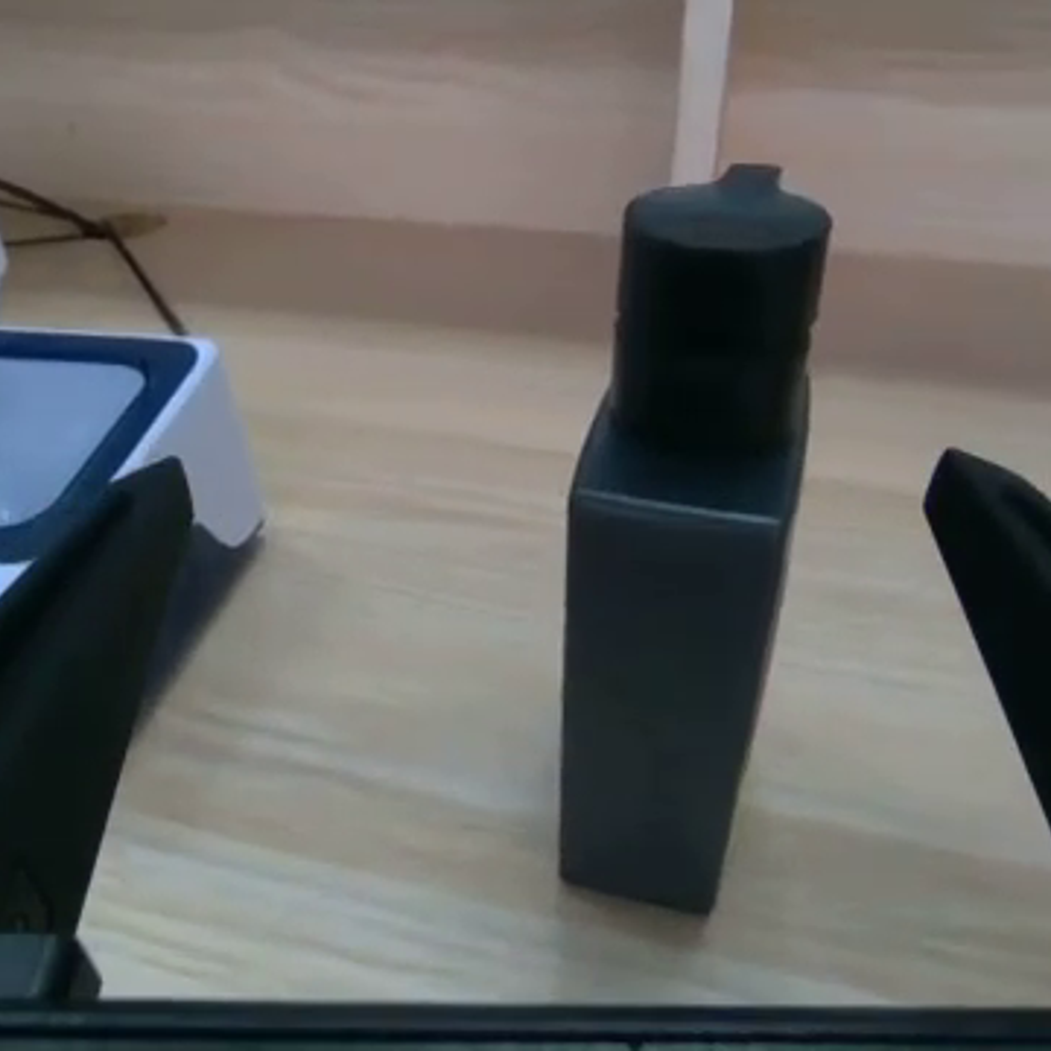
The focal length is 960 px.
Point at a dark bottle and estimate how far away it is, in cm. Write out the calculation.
Pixel: (690, 643)
Edges: (569, 514), (788, 549)
Span in pixels = √((788 - 569)² + (549 - 514)²) = 222 px
Actual span ≈ 3.2 cm
Depth = focal length · actual span / span in pixels = 960 · 3.2 / 222 = 13.8 cm
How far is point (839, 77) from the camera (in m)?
0.438
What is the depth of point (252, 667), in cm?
26.3
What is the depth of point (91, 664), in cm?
9.2
